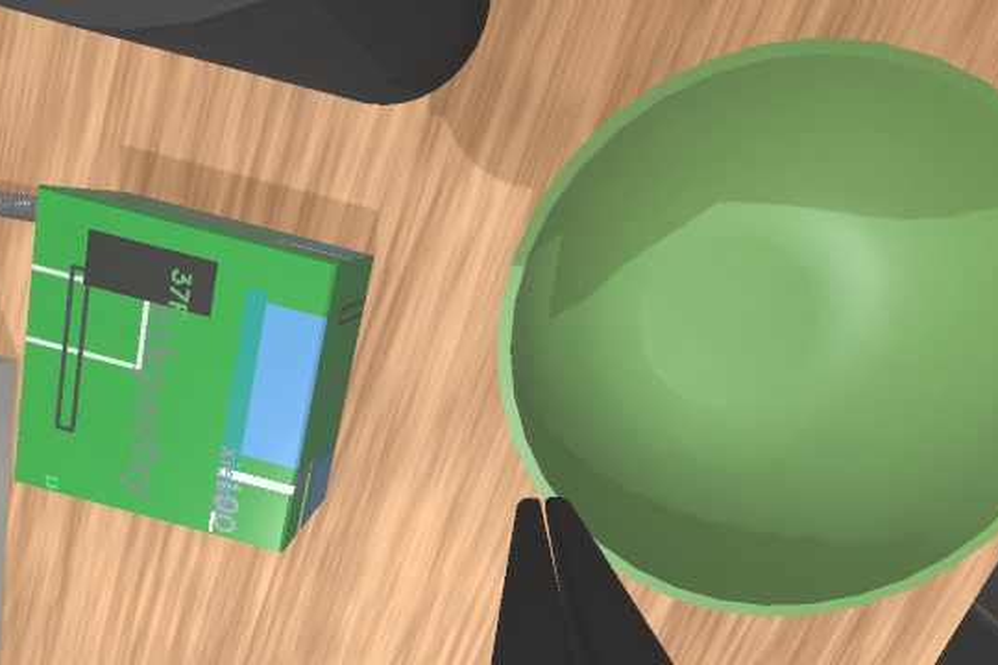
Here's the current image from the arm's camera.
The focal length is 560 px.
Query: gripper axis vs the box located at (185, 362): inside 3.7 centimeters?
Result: No
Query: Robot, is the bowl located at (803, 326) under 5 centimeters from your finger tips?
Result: No
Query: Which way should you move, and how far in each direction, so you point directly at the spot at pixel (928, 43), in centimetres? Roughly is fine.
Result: 11 to the right, then 9 up
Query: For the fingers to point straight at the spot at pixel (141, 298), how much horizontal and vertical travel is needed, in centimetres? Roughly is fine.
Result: 10 to the left, then 3 up
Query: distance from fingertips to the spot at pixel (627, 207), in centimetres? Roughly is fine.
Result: 9
